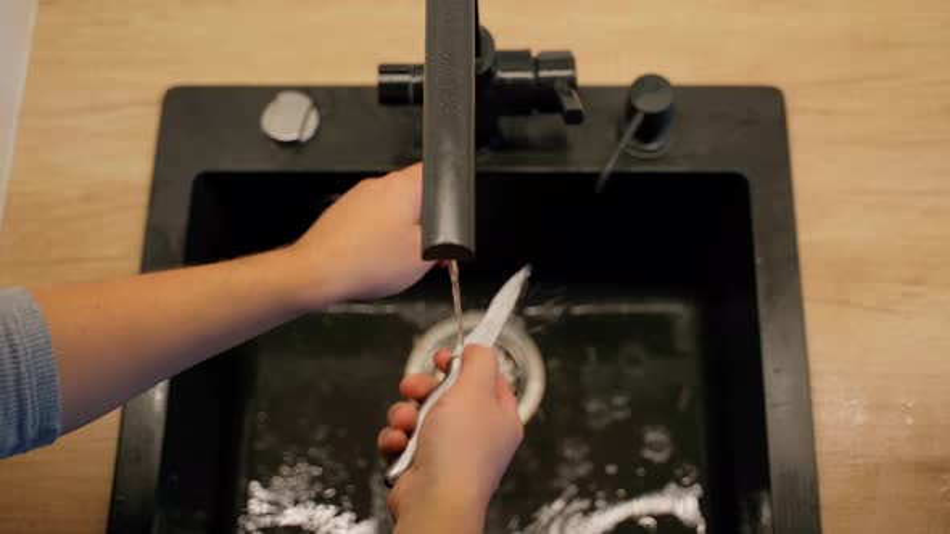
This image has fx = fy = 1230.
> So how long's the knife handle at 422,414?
About 109 mm, I think.
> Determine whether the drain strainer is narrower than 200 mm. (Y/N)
Y
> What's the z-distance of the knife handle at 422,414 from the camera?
Somewhere near 917 mm.
